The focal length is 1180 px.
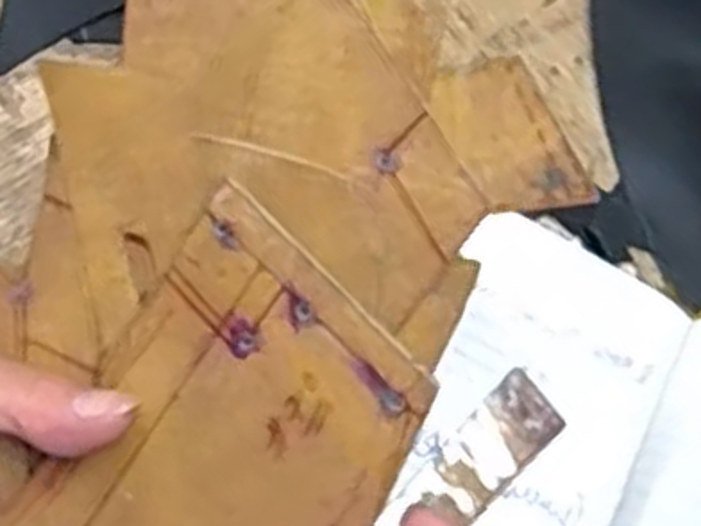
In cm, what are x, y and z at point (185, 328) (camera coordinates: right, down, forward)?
(-4.0, 1.6, 28.4)

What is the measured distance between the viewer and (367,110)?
27.5 cm

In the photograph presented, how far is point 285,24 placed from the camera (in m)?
0.271

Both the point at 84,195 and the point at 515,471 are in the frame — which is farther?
the point at 515,471

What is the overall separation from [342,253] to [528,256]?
0.141 meters

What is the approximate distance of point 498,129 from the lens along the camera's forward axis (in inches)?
10.85

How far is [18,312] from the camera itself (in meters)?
0.296

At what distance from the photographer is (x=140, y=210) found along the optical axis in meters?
0.282

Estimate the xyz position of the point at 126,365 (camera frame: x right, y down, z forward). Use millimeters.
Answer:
(-55, 25, 288)

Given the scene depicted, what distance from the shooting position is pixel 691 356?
40.7 centimetres

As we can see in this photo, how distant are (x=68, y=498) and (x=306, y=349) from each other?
0.234 ft

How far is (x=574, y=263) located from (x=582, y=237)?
0.042 feet

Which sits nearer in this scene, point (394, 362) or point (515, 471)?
point (394, 362)

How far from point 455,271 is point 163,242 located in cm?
7.0

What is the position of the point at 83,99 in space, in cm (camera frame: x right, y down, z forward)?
(-6.4, -3.9, 27.5)

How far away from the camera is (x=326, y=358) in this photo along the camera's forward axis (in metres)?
0.282

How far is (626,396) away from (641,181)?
0.266 ft

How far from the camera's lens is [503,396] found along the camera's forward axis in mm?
394

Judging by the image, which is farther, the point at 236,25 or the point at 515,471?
the point at 515,471

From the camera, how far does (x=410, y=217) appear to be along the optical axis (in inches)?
10.98

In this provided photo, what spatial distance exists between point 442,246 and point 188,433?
0.076 metres
